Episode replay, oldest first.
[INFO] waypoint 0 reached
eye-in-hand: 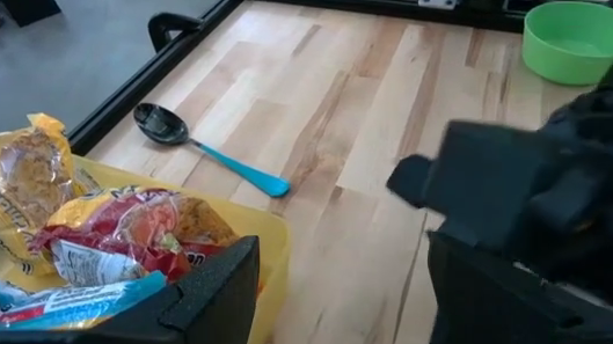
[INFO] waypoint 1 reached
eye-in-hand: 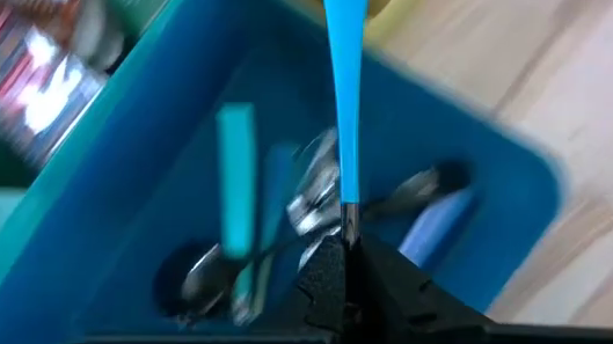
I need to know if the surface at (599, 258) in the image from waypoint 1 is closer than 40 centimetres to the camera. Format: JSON {"answer": true}
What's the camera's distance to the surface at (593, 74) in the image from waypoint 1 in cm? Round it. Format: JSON {"answer_cm": 21}
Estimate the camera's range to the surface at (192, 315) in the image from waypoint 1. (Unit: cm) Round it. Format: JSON {"answer_cm": 23}
